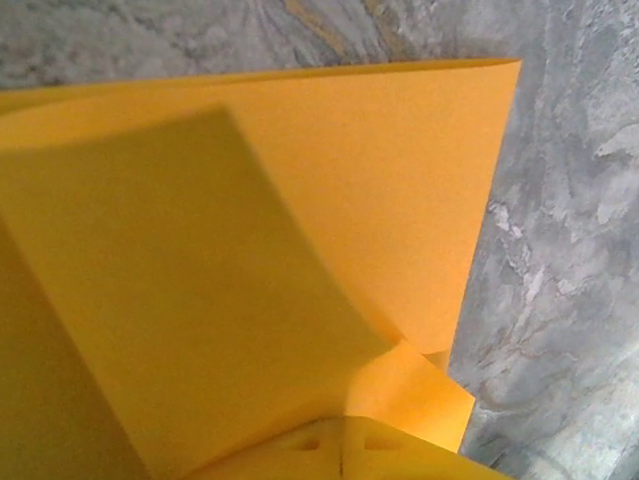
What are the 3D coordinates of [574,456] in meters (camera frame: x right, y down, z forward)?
(0.117, 0.099, 0.232)

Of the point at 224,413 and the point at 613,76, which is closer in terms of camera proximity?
the point at 224,413

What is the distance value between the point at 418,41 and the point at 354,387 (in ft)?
0.18

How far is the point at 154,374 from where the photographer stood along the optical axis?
2.44 inches

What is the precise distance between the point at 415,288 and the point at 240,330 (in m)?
0.03

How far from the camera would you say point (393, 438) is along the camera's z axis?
79 mm

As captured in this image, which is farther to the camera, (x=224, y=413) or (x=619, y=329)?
(x=619, y=329)

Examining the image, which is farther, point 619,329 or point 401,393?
point 619,329

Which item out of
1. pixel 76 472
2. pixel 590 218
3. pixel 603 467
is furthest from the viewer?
pixel 603 467

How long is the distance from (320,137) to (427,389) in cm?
6.3

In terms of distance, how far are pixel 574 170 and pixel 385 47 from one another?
67 millimetres

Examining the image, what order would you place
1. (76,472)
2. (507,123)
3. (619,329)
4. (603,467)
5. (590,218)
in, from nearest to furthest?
(76,472) < (507,123) < (590,218) < (619,329) < (603,467)

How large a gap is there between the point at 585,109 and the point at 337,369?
7.2cm

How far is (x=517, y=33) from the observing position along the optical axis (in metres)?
0.08

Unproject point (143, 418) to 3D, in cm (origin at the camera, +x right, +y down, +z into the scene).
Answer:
(-2.2, 2.2, 6.4)

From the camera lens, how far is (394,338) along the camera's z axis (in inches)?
3.54

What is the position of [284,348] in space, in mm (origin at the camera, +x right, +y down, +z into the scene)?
(-5, 15, 73)

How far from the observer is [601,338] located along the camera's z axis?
178 mm

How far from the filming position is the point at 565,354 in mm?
160

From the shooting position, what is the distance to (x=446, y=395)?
0.361 ft

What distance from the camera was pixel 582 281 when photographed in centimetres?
14.3

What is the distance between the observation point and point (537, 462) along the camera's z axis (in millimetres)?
193

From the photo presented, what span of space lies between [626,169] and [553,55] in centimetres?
5.8
